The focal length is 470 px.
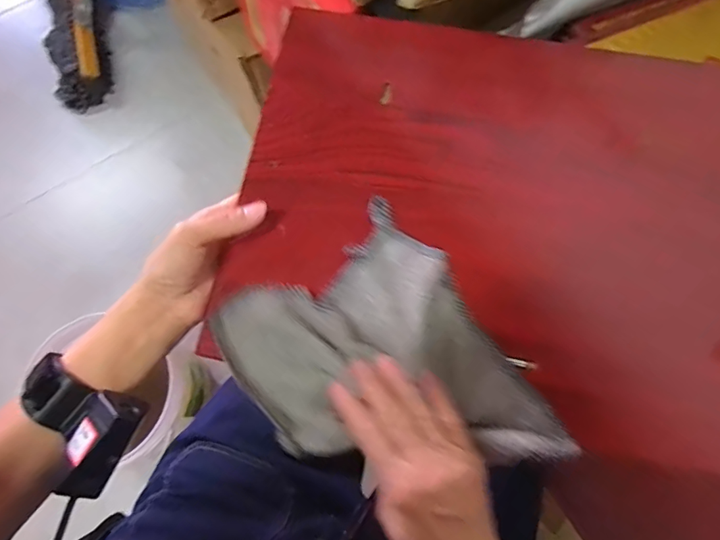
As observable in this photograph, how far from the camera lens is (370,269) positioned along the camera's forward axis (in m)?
0.334

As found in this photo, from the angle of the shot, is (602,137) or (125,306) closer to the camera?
(125,306)

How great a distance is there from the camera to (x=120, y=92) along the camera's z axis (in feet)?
4.096

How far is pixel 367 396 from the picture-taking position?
31.5 cm

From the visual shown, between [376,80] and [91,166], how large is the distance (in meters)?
1.120

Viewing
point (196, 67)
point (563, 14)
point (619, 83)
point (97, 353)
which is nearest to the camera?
point (97, 353)

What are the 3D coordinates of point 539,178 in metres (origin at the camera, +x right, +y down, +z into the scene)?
(0.142, -0.072, 0.369)

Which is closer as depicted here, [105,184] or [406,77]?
[406,77]

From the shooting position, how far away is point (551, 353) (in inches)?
13.44

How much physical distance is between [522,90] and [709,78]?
135mm

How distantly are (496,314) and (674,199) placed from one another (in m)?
0.161

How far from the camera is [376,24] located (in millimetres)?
382

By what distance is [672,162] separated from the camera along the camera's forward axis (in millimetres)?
355

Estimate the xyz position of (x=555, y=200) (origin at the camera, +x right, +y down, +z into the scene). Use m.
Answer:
(0.154, -0.055, 0.367)

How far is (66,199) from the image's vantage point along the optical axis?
3.989 feet

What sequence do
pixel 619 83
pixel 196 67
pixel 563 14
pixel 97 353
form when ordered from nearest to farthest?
1. pixel 97 353
2. pixel 619 83
3. pixel 563 14
4. pixel 196 67

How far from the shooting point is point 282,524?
396 millimetres

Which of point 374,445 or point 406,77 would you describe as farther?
point 406,77

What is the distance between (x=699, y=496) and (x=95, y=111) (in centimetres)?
168.0

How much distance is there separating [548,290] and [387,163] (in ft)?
0.518

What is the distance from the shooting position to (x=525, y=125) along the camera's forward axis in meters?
0.370

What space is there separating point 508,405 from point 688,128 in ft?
0.823

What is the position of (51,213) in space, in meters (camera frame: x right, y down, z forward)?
(-0.801, -0.147, 1.210)
